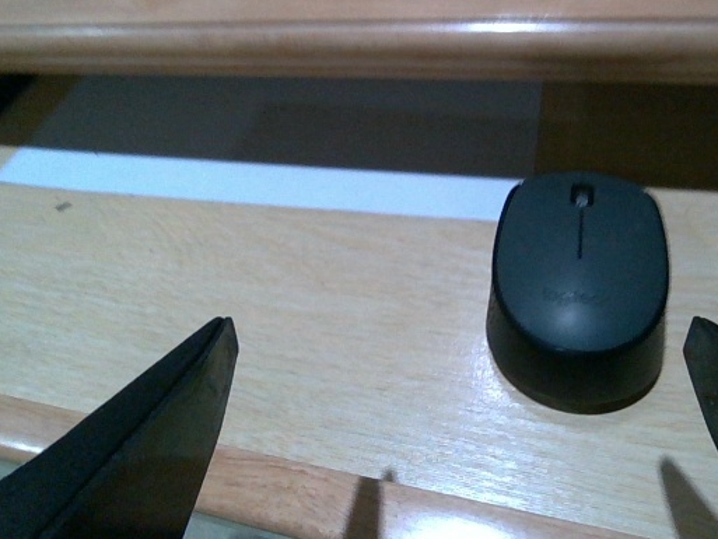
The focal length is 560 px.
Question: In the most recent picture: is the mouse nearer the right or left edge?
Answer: Right.

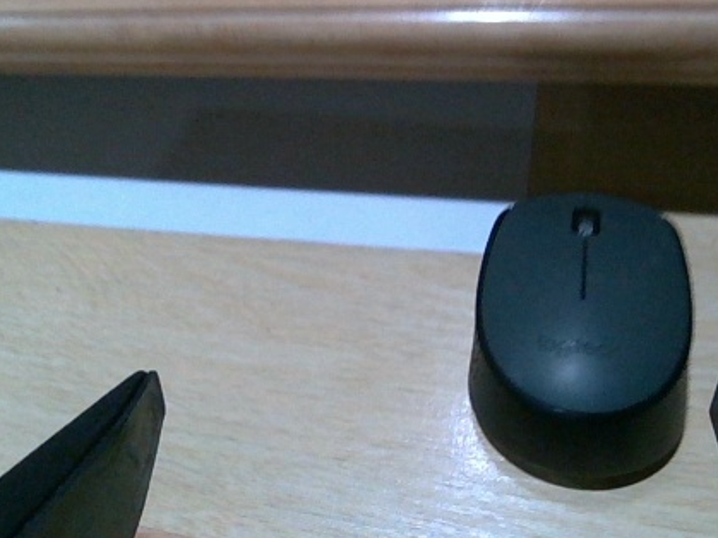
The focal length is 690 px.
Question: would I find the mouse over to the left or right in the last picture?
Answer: Right.

